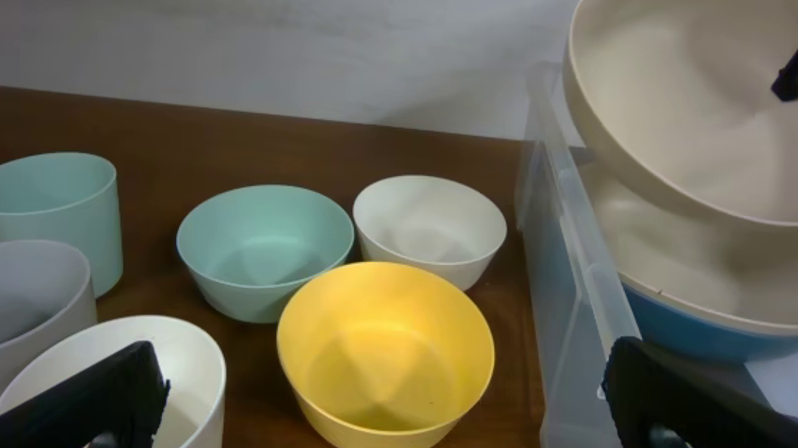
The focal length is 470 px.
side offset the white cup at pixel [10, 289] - 19.6 cm to the left
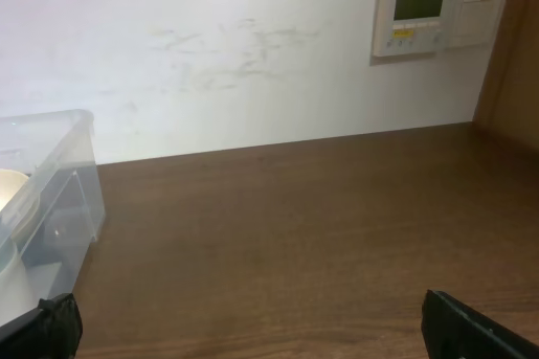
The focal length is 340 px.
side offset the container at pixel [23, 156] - 27.7 cm to the left
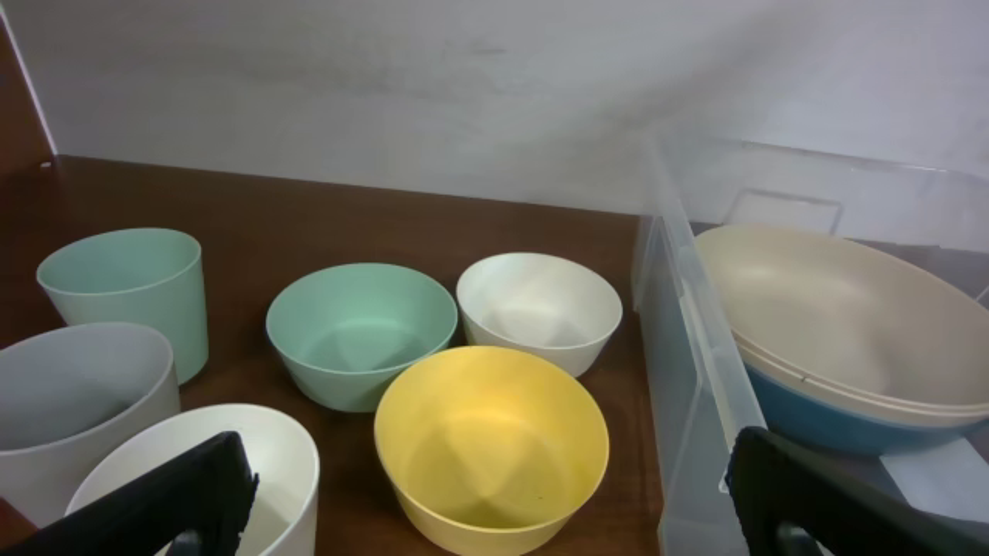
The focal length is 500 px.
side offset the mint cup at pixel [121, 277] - 23.6 cm to the left
